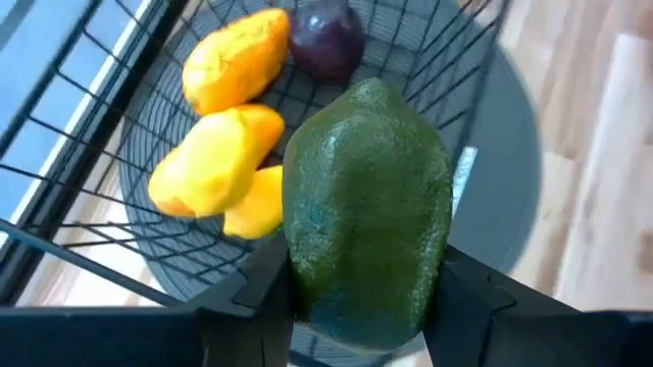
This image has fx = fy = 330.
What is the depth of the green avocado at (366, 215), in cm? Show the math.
Actual size ≈ 4.1 cm
Edges: (285, 215), (451, 215)
Size in pixels = 451 - 285 = 166 px
Depth = focal length * actual size / size in pixels = 330 * 4.1 / 166 = 8.2 cm
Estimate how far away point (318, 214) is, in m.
0.076
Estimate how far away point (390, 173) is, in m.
0.074
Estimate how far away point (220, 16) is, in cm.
32.0
